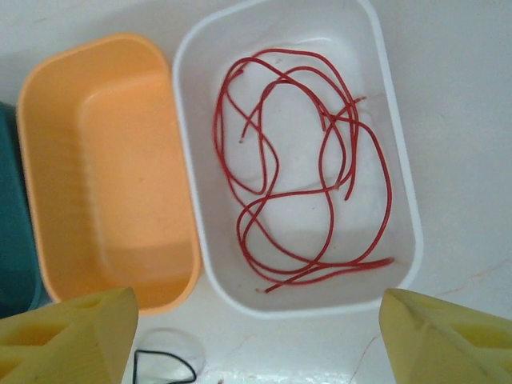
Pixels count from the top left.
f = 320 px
1. If the teal bin at [20, 276] were shoved to the right across the picture, would it head toward the edge or the middle?
[1] the middle
[2] the edge
[1] the middle
2. To retreat from the white plastic bin at [340, 30], should a gripper at the image's centre head right or left in the picture?
[1] left
[2] right
[1] left
